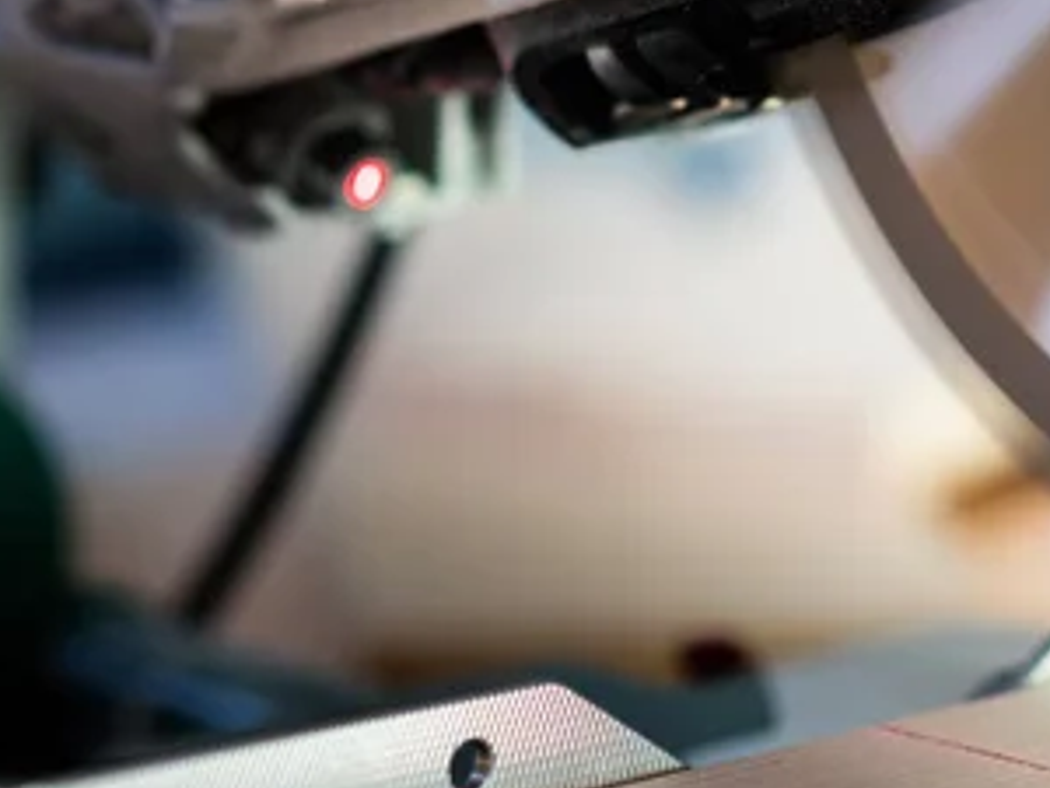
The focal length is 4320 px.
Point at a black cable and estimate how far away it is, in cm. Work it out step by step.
Position in the image: (292, 439)
Edge pixels: (197, 625), (393, 243)
Size in the image = sqrt((393 - 197)^2 + (625 - 243)^2) = 429 px
True size ≈ 10.9 cm
Distance = focal length * true size / size in the image = 4320 * 10.9 / 429 = 109.8 cm
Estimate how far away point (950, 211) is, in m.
0.695
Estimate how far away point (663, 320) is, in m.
1.227
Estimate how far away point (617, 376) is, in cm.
122.8
